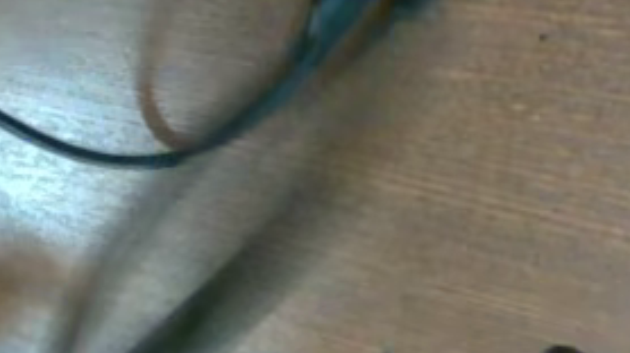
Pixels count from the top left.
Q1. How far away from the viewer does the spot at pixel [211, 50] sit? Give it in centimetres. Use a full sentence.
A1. The depth of the spot at pixel [211, 50] is 25.7 centimeters.

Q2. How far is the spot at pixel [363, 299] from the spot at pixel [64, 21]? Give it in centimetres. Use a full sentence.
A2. In the real scene, the spot at pixel [363, 299] and the spot at pixel [64, 21] are separated by 15.7 centimeters, point to point.

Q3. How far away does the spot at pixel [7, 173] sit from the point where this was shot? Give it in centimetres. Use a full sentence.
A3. Seen from the camera, the spot at pixel [7, 173] lies at a depth of 31.8 centimeters.

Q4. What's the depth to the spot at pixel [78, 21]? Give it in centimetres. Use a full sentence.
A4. The range from the camera to the spot at pixel [78, 21] is 27.8 centimeters.

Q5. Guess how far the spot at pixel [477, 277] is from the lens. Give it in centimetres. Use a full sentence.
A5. By my estimate, the spot at pixel [477, 277] is 24.0 centimeters from the camera.

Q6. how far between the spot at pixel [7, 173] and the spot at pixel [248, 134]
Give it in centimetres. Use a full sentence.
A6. The actual distance between the spot at pixel [7, 173] and the spot at pixel [248, 134] is close to 12.8 centimeters.

